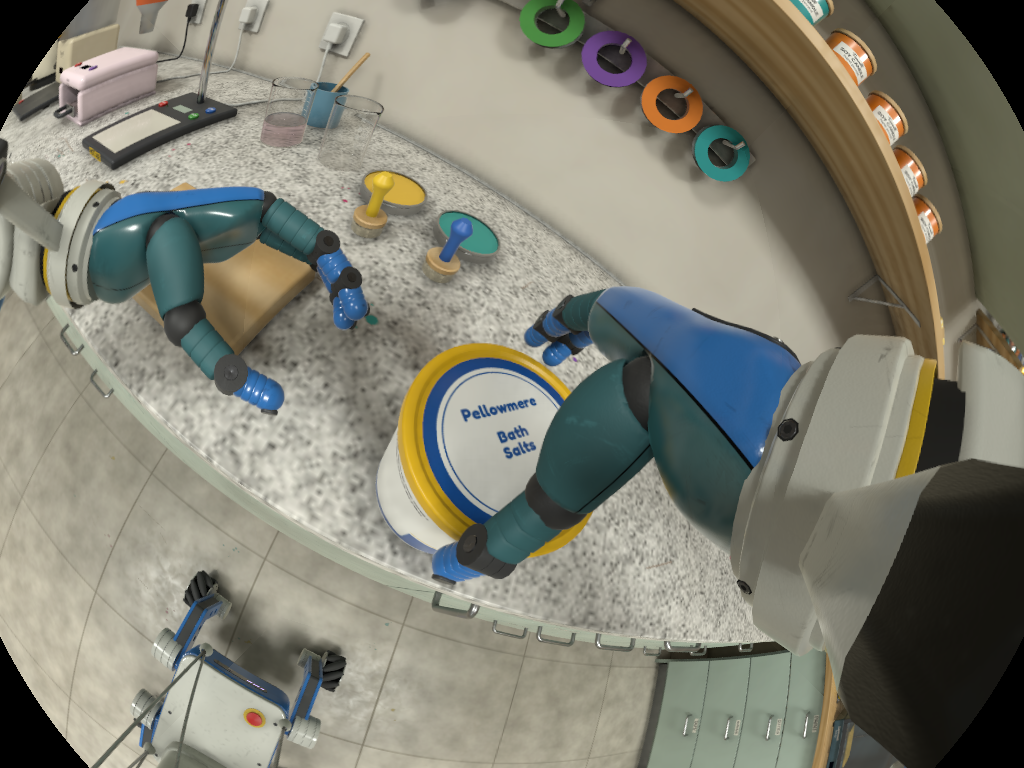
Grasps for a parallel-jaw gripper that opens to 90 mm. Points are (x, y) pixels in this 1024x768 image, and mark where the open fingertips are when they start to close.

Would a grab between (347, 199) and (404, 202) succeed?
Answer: Yes

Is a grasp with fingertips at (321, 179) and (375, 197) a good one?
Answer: No

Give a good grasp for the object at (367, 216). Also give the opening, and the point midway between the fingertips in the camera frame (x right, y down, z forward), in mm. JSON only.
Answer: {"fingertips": [[357, 193], [395, 204]], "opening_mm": 44, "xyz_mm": [-143, -195, 308]}

